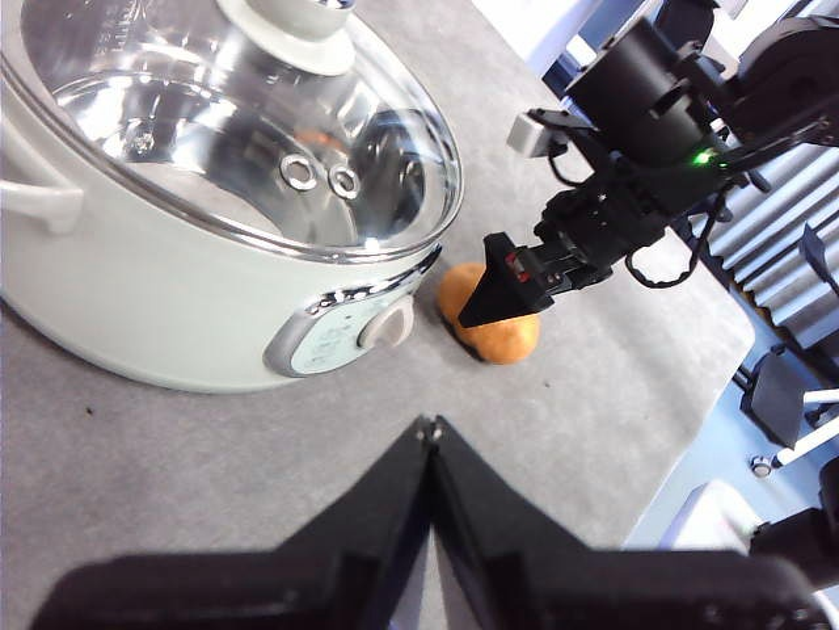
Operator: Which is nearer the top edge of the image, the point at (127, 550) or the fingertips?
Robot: the fingertips
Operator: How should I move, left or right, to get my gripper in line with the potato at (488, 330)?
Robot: right
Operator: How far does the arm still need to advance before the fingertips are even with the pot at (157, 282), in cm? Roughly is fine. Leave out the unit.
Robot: 13
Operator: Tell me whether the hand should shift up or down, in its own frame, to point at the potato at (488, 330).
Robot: down
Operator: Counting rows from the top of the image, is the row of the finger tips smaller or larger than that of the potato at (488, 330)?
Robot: larger
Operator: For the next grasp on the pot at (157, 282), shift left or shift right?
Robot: left
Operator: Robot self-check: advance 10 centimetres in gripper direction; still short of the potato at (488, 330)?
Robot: yes
